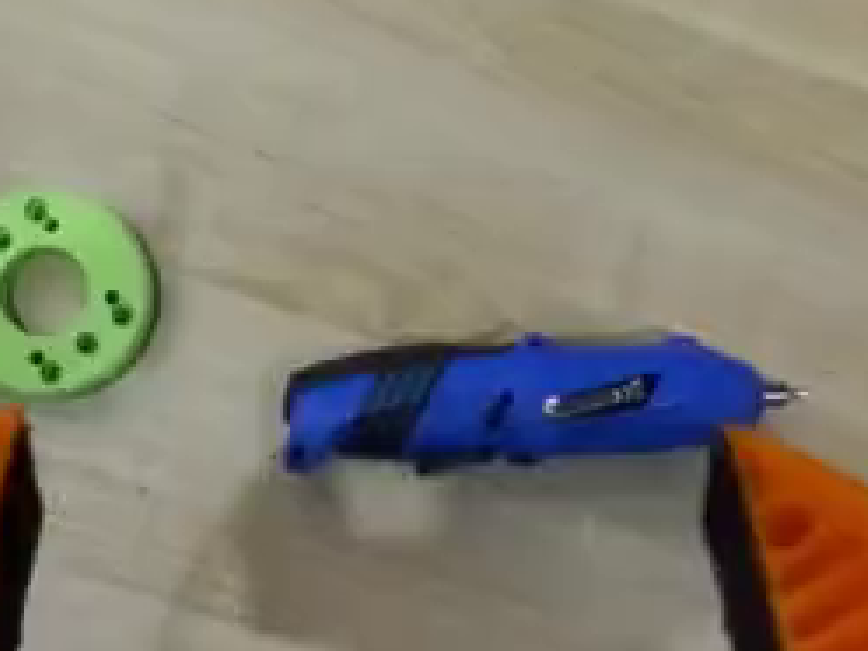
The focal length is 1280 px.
**how long is the screwdriver at [523, 400]
Give it in m.**
0.201 m.

**Determine whether the screwdriver at [523, 400] is wider than 0.1 m. Write 1 for yes and 0 for no.**
0

**What's the z-distance of the screwdriver at [523, 400] from the camera? Give it in m.**
0.522 m.

